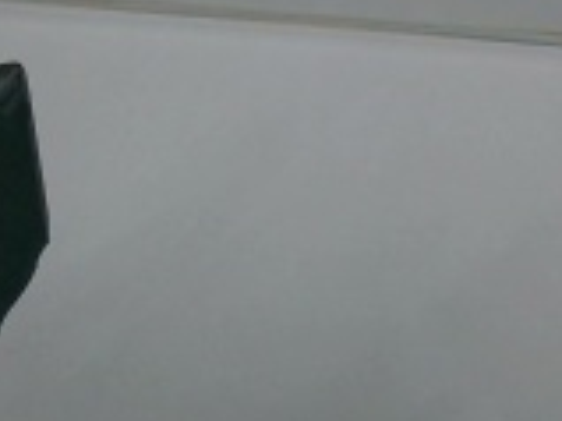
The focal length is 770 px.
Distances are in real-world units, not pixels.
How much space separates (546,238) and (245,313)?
71 millimetres

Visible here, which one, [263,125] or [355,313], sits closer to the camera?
[355,313]

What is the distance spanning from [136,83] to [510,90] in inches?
4.02

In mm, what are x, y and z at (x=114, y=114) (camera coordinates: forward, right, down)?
(200, -43, -25)

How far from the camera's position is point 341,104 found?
20.3cm

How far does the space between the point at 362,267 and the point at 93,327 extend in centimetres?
5.8

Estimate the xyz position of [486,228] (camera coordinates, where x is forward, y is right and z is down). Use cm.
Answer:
(17.8, 4.8, 0.4)

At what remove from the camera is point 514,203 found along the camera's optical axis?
0.599 ft

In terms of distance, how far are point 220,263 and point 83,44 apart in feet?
0.279

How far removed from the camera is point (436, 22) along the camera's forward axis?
223 millimetres

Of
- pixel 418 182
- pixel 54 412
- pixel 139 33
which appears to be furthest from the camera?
pixel 139 33

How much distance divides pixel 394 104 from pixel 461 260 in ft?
0.166

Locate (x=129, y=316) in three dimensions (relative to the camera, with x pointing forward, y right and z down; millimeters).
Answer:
(165, -31, 22)

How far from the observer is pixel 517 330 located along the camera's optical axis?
0.162 m

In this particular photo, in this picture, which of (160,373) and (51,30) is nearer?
(160,373)

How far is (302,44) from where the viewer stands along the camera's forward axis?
0.217 m

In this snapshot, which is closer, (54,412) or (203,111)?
(54,412)

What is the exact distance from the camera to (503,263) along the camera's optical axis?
17.2 cm

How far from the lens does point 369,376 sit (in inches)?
6.15

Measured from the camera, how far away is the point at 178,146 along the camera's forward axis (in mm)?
194

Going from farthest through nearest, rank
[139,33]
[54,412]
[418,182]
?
[139,33], [418,182], [54,412]

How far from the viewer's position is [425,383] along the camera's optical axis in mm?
156
